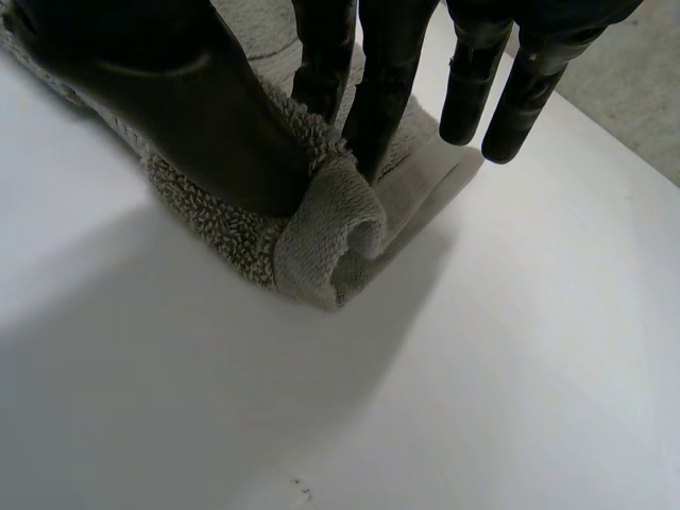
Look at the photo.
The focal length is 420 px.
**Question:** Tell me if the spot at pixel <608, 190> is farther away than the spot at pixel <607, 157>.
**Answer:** No

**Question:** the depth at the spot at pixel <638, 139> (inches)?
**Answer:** About 22.5 in

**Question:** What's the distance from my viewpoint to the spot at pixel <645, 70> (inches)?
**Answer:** About 21.0 in

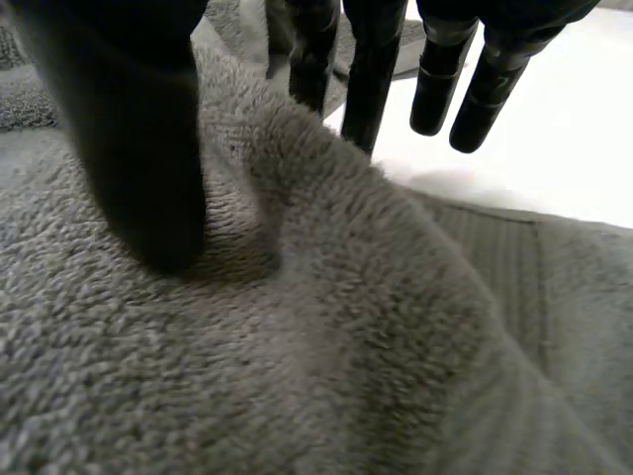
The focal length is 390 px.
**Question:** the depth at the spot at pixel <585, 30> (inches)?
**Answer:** About 16.8 in

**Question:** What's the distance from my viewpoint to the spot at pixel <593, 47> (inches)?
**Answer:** About 15.6 in

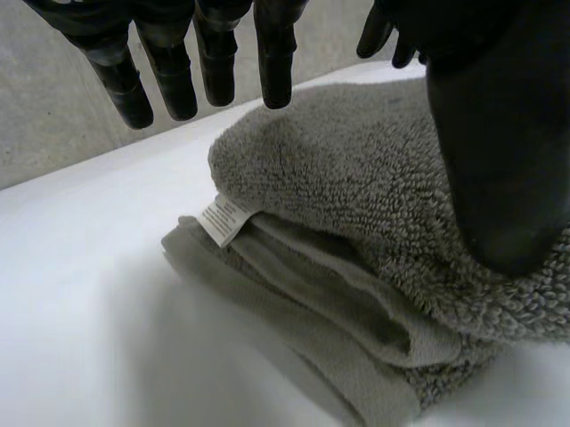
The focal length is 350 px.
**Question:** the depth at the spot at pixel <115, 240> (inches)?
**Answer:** About 12.5 in

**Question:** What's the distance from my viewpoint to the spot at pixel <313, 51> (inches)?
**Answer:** About 33.0 in

